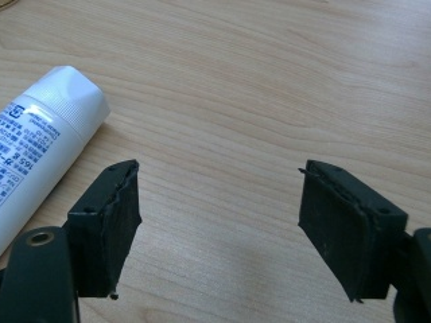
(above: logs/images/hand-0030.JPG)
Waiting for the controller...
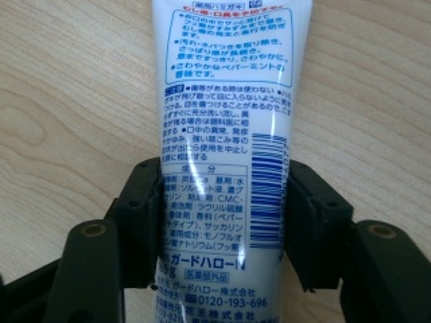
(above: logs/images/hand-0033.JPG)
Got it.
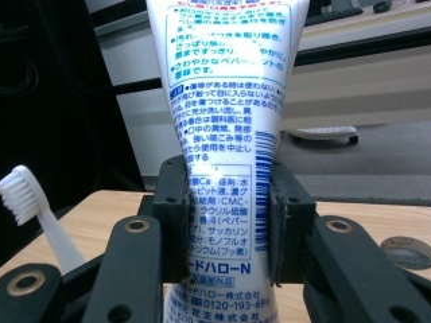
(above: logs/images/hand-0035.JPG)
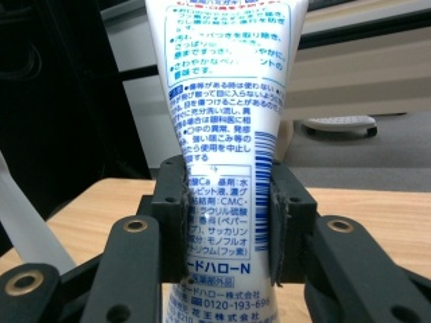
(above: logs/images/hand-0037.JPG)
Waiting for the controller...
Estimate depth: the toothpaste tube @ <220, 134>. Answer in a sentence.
It's 3.3 inches away.

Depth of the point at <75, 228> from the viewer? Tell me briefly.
About 16.6 inches from the camera.

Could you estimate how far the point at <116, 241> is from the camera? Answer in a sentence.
I'd say 2.5 inches.

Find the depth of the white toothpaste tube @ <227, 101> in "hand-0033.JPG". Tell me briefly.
Approximately 3.1 inches.

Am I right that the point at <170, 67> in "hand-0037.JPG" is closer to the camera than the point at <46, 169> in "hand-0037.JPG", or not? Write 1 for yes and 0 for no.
1

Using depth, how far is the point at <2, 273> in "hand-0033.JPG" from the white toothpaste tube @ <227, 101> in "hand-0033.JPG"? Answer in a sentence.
They're about 4.5 inches apart.

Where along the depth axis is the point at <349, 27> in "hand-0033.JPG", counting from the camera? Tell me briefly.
Somewhere near 4.6 inches.

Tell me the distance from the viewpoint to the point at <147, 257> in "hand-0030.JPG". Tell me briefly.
About 5.2 inches from the camera.

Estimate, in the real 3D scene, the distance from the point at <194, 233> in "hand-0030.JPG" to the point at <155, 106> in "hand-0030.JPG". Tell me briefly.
Looks like 3.3 inches.

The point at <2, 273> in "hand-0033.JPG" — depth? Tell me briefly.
Depth: 4.4 inches.

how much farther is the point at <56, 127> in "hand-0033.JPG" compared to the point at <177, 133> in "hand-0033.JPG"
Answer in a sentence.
My estimate is 1.5 inches.

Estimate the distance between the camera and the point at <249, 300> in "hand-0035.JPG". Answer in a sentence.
It's 3.2 inches away.

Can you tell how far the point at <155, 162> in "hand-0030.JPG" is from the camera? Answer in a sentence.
The point at <155, 162> in "hand-0030.JPG" sits about 6.3 inches away.

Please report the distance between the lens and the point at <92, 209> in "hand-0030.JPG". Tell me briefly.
Maybe 2.6 inches.

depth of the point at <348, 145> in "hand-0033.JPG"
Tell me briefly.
4.5 inches or so.

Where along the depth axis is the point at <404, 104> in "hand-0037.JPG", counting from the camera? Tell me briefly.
Roughly 44.2 inches from the viewpoint.

